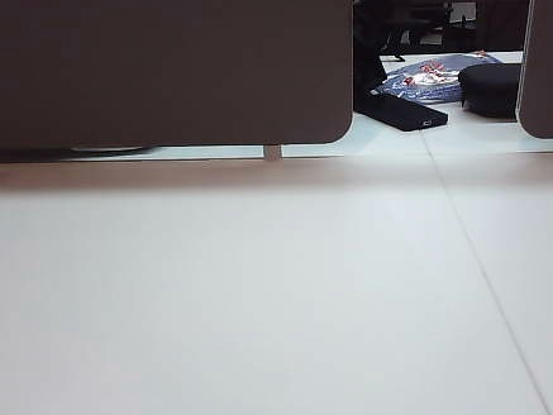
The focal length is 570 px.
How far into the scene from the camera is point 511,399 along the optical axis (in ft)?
1.06

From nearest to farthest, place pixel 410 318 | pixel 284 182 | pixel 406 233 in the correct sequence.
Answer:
pixel 410 318 → pixel 406 233 → pixel 284 182

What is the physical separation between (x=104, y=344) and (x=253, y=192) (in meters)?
0.28

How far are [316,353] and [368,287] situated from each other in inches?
3.56

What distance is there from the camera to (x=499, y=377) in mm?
342

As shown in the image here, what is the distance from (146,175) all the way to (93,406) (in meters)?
0.40

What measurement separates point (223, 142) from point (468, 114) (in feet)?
1.31

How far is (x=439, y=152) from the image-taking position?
72.8cm

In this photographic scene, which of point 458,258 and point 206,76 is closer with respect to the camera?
point 458,258

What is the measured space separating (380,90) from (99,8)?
482 millimetres

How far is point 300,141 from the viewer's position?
0.72 meters

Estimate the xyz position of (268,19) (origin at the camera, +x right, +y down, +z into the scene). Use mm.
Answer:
(-8, -209, 657)

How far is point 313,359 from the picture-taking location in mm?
371

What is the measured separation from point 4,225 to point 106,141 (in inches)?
7.50

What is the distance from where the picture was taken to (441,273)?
45.7 centimetres

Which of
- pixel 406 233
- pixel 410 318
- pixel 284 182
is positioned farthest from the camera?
pixel 284 182

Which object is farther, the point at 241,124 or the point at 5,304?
the point at 241,124

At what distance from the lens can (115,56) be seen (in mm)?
697

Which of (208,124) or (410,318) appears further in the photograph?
(208,124)

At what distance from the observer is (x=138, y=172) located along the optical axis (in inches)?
28.39

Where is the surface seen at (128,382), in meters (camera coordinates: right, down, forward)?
(-0.093, 0.110, 0.363)

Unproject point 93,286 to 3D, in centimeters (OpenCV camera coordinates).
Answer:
(-14.9, 6.5, 47.7)

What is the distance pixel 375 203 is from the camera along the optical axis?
1.958 ft
